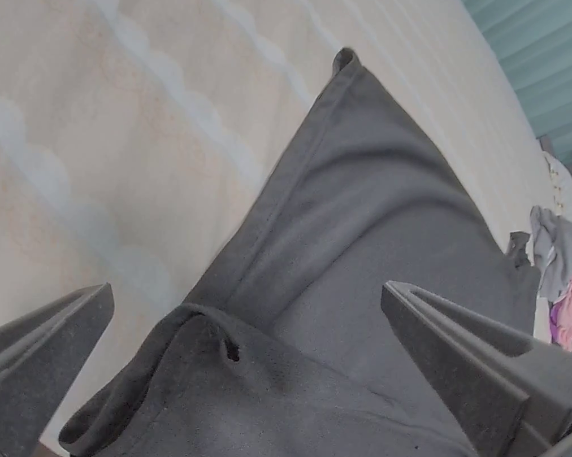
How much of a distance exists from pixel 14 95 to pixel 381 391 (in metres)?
0.267

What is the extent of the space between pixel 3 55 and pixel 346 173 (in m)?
0.203

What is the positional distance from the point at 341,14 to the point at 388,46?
3.15 inches

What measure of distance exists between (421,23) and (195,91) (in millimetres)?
449

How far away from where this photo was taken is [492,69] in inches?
28.37

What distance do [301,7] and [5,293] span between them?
0.273 metres

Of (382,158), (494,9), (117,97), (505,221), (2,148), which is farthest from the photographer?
(494,9)

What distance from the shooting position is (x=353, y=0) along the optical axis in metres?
0.258

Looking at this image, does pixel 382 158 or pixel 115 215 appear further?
pixel 382 158

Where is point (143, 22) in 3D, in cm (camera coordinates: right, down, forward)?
(-7.6, -10.7, 11.8)

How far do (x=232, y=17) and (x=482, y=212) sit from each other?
0.397 m

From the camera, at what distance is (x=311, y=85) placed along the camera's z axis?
194mm

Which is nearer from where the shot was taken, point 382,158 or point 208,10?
point 208,10

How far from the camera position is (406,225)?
230 millimetres

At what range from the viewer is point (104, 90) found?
0.352 feet

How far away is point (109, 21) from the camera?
10.7 cm

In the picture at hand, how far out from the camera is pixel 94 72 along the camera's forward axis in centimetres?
10.4

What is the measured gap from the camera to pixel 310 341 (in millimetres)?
161

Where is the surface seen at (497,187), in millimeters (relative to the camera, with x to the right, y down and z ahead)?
(361, -49, 448)

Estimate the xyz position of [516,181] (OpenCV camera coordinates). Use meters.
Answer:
(0.516, -0.073, 0.568)

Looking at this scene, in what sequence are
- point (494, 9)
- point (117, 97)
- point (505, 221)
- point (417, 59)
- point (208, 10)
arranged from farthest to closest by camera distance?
point (494, 9)
point (505, 221)
point (417, 59)
point (208, 10)
point (117, 97)

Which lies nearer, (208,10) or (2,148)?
(2,148)

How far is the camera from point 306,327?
0.524 feet
